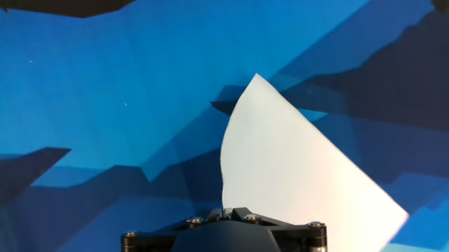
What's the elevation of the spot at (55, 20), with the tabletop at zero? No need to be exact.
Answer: 0 centimetres
